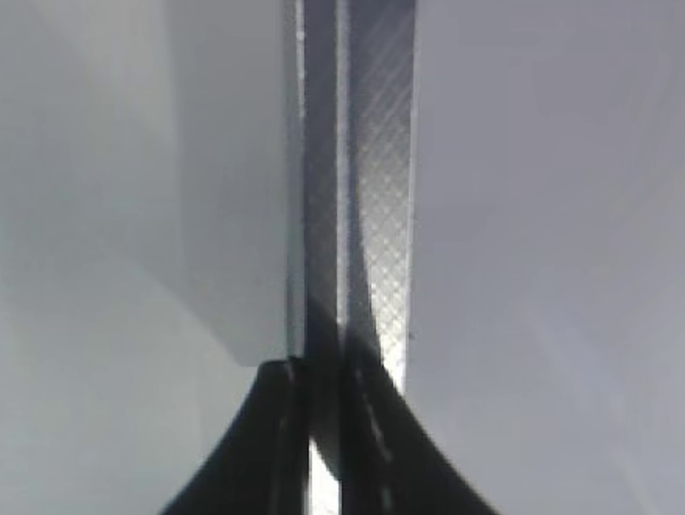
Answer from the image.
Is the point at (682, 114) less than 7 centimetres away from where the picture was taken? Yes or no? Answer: No.
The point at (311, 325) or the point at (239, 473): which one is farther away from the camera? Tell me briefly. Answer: The point at (311, 325) is further.
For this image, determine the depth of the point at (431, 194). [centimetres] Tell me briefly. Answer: Looks like 11.6 centimetres.
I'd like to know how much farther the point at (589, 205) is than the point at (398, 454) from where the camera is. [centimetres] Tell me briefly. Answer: Close to 3.0 centimetres.
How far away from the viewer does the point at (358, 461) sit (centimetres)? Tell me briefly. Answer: It's roughly 9.5 centimetres from the lens.
